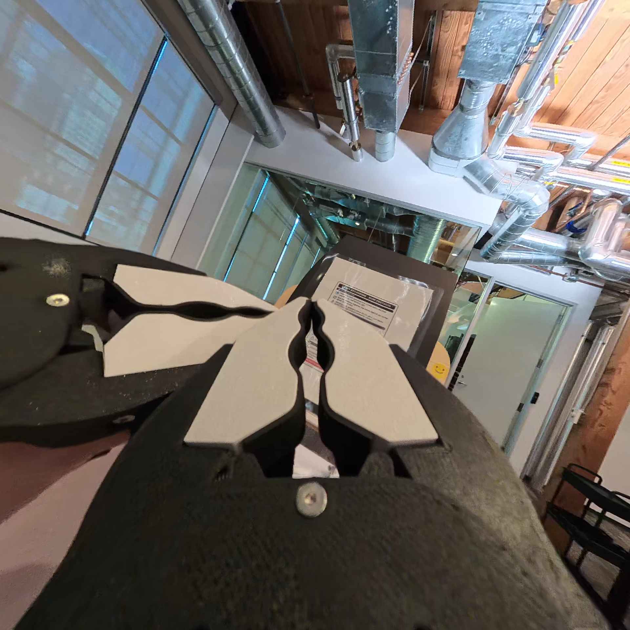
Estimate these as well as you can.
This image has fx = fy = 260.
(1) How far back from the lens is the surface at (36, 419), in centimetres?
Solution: 7.0cm.
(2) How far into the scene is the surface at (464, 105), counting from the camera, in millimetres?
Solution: 1992mm.
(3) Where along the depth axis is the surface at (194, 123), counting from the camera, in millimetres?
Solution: 3019mm.
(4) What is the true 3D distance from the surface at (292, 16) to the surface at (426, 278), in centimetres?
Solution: 336.4cm.
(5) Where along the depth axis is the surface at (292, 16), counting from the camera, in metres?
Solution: 2.491m.
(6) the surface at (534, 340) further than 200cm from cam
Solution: Yes.
